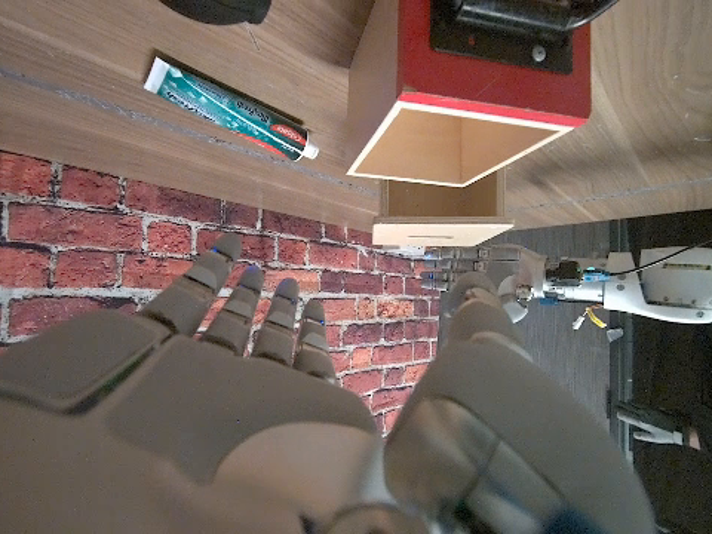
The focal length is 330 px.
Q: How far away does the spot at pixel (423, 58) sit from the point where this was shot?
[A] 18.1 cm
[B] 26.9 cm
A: A
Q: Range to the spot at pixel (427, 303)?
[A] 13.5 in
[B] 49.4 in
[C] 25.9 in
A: B
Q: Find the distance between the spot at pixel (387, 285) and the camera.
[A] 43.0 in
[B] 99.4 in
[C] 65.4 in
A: A
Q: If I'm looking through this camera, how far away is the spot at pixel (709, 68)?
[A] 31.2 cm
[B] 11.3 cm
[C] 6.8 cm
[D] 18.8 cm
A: A
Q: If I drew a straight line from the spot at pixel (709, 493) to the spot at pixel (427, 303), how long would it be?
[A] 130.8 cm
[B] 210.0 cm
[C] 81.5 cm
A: A
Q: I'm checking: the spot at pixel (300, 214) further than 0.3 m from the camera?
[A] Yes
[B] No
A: A
